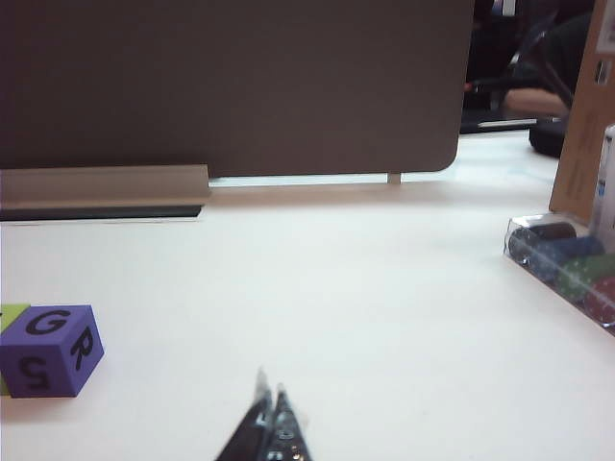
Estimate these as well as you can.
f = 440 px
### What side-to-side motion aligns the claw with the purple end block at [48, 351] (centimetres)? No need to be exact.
18 cm to the left

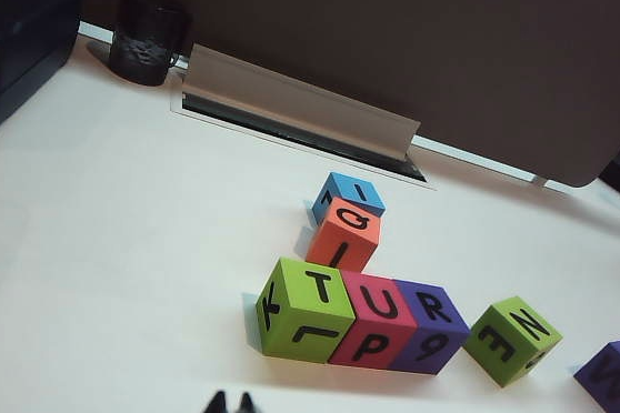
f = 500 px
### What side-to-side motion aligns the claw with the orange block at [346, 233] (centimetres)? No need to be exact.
6 cm to the right

